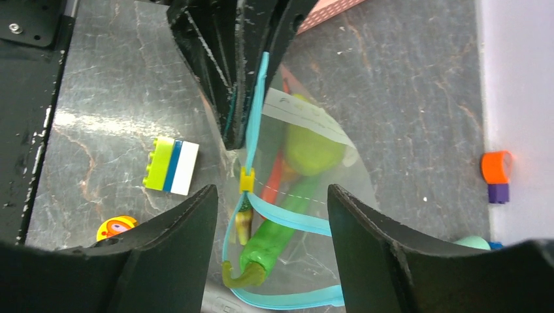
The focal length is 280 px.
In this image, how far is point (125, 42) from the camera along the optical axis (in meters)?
0.37

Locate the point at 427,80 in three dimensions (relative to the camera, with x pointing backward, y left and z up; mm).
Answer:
(-522, -283, 143)

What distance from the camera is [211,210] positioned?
13.0 cm

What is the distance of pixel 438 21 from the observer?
21.89 inches

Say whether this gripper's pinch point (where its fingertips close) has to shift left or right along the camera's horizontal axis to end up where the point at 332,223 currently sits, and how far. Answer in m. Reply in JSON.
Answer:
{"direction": "right", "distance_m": 0.029}

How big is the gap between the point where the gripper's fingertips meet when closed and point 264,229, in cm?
11.2

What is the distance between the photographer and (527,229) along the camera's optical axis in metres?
0.49

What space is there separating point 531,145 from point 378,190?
302mm

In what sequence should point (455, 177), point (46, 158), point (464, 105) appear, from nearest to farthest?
point (46, 158) → point (455, 177) → point (464, 105)

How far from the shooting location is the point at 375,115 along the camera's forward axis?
473 mm

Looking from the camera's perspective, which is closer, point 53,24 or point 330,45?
point 53,24

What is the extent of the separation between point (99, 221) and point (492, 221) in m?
0.65

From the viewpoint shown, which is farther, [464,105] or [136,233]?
[464,105]

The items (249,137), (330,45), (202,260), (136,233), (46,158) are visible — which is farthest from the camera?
(330,45)

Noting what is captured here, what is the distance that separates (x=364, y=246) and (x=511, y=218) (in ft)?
1.95

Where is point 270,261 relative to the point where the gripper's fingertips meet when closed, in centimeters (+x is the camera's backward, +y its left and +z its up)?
(-8.0, 0.3, -6.8)

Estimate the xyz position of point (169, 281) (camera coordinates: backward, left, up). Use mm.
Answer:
(-80, 30, -36)

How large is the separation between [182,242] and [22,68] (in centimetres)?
38.0

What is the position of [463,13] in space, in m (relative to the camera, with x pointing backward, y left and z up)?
(-0.582, -0.391, 0.301)

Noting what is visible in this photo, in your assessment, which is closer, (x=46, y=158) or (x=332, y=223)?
(x=332, y=223)

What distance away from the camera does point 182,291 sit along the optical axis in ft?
0.30

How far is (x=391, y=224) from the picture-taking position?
9.2cm

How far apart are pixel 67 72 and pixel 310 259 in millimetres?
398

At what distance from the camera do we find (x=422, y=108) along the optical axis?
50.8 cm

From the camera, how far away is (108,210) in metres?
0.34

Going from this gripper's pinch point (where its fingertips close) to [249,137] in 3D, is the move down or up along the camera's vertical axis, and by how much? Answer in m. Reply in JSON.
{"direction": "up", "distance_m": 0.029}
